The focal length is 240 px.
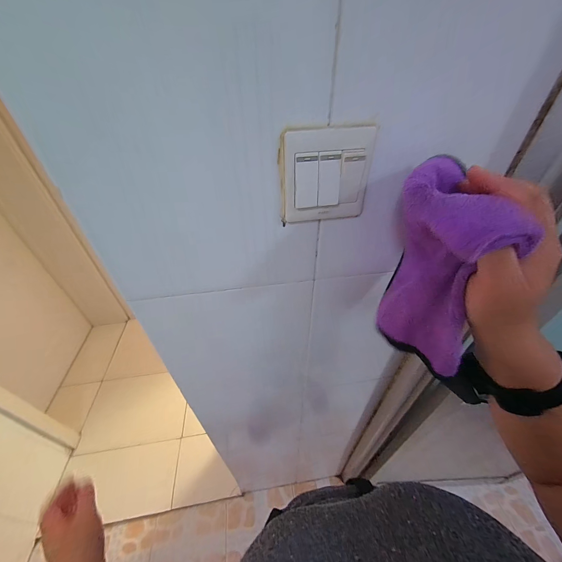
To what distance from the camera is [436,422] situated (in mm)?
1095

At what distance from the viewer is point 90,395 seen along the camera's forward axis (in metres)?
1.324

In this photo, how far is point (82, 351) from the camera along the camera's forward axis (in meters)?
1.497

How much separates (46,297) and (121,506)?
3.562 feet

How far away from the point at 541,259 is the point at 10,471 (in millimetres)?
1538

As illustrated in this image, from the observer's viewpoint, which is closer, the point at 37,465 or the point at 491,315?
the point at 491,315

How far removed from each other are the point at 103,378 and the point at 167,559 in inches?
36.40

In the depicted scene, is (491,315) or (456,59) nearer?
(491,315)

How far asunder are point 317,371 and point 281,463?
1.451 ft

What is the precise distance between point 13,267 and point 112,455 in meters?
1.017

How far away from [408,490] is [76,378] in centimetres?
176.2

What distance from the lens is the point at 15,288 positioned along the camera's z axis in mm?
1142

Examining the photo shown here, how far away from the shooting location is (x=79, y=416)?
1.247m

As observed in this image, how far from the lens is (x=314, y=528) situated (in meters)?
0.222

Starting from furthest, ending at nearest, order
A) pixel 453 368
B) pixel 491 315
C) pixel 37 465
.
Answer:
1. pixel 37 465
2. pixel 453 368
3. pixel 491 315

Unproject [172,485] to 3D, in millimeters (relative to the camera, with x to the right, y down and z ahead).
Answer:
(-479, 901, 1065)

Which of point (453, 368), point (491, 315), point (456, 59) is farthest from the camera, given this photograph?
point (456, 59)

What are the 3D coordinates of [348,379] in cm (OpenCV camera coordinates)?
(33.5, 48.8, 119.9)

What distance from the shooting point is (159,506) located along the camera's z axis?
3.335 ft

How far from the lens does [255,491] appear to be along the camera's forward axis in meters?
1.060

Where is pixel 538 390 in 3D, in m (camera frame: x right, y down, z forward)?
(0.247, 0.105, 0.232)

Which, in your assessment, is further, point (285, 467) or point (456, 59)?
point (285, 467)

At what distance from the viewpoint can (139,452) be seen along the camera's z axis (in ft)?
3.813
